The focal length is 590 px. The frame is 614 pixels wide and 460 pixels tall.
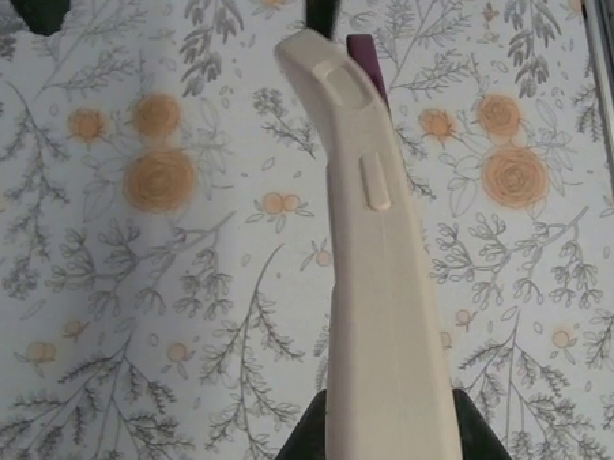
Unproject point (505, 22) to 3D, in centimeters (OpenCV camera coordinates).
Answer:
(12.9, -13.5, 36.5)

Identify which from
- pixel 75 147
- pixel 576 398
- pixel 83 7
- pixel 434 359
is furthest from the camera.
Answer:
pixel 83 7

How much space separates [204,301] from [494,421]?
0.163m

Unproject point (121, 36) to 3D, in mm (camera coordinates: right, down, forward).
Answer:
(-111, -118, 371)

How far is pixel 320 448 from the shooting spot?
7.1cm

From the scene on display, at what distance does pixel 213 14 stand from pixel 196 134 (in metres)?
0.083

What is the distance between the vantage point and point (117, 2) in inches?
14.86

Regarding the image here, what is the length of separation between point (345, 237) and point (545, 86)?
1.018 ft

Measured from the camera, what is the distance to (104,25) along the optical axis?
1.224ft

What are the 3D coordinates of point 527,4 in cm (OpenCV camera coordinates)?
(14.5, -14.9, 36.8)

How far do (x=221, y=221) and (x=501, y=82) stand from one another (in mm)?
190

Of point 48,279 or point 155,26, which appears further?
point 155,26

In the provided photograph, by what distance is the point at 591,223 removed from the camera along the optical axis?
32.4 centimetres

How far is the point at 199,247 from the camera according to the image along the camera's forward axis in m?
0.330

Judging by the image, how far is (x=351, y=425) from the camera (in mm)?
71

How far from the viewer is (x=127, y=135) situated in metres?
0.351

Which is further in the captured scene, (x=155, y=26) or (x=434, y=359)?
(x=155, y=26)

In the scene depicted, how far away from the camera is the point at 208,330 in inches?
12.49

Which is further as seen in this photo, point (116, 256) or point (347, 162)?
point (116, 256)

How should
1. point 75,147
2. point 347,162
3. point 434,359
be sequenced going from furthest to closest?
1. point 75,147
2. point 347,162
3. point 434,359

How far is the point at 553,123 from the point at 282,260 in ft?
0.601

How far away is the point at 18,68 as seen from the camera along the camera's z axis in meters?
0.366

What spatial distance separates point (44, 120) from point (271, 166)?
13.3 cm
